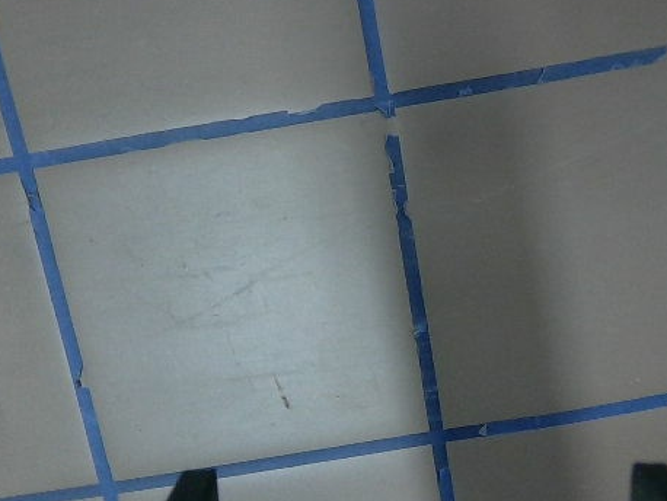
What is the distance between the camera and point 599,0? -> 420 mm
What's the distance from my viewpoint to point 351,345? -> 472 mm
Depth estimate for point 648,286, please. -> 458 mm
